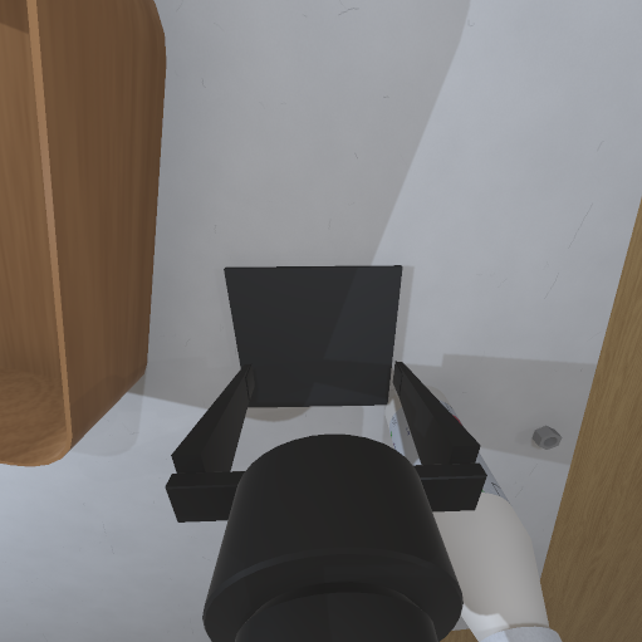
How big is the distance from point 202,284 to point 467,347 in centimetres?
18.0

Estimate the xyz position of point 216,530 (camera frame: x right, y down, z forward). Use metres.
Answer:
(-0.104, 0.211, 0.278)

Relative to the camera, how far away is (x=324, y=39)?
0.122 meters

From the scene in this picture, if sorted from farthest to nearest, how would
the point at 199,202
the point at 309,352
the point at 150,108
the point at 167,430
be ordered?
1. the point at 167,430
2. the point at 309,352
3. the point at 199,202
4. the point at 150,108

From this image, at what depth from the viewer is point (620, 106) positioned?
130 mm

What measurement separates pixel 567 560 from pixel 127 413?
7.654 feet

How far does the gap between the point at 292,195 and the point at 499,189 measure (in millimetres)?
112

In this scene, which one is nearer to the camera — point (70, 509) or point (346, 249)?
point (346, 249)

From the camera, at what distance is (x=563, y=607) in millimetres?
1705

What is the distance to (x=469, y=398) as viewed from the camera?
0.677ft

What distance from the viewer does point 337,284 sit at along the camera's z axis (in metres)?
0.165

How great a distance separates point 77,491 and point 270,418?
7.81 inches

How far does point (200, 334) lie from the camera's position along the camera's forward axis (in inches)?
7.27

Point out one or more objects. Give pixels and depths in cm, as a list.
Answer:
- bottle (493, 572): 10.6 cm
- nut (548, 441): 21.9 cm
- tile (315, 332): 17.9 cm

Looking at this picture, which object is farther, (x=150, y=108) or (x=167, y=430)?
(x=167, y=430)

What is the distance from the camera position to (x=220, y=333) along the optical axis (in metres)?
0.184

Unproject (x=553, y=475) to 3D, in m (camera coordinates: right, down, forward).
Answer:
(0.213, 0.141, 0.243)

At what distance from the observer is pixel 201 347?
0.189 metres
